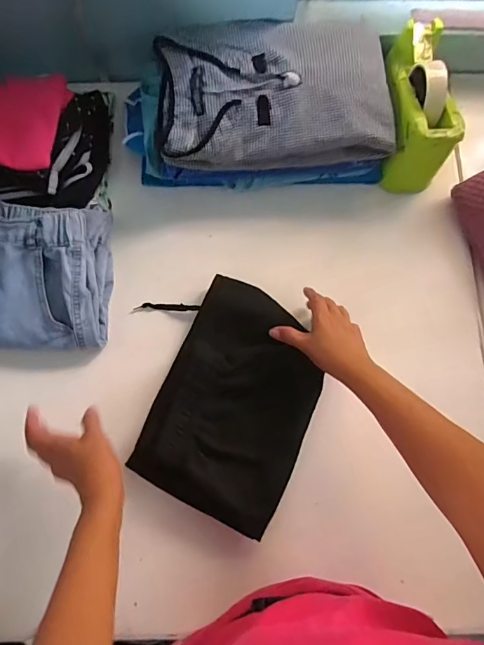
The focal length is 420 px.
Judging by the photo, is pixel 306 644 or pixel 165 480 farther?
pixel 165 480

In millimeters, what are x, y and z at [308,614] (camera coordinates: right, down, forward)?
(55, 244, 339)

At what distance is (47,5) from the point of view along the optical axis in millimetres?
546

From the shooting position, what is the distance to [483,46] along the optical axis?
1.00 m

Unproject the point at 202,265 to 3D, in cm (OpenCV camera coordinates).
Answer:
(-7.4, -9.9, 74.3)

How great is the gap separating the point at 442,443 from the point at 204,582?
35.4 centimetres

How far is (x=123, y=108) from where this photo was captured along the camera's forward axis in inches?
25.92

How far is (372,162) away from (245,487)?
465mm

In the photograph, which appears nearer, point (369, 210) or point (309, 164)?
point (309, 164)

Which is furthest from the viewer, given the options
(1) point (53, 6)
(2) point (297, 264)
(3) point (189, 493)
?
(2) point (297, 264)

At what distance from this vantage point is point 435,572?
50.0 centimetres

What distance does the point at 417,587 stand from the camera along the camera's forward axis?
0.51m

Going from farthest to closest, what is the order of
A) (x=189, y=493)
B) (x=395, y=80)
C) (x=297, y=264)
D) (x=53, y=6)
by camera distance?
1. (x=297, y=264)
2. (x=395, y=80)
3. (x=53, y=6)
4. (x=189, y=493)

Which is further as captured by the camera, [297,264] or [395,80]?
[297,264]

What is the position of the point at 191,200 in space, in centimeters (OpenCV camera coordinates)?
(-8.9, -20.5, 71.5)

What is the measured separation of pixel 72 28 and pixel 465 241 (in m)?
0.63

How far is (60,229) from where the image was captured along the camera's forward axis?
51.3 cm

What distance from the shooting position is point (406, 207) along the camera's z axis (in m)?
0.65

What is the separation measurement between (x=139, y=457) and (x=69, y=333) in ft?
0.60

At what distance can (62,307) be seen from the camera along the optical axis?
1.707 feet

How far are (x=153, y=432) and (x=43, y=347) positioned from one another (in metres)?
0.18

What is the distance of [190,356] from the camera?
531mm

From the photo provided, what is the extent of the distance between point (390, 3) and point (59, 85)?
1.625 feet
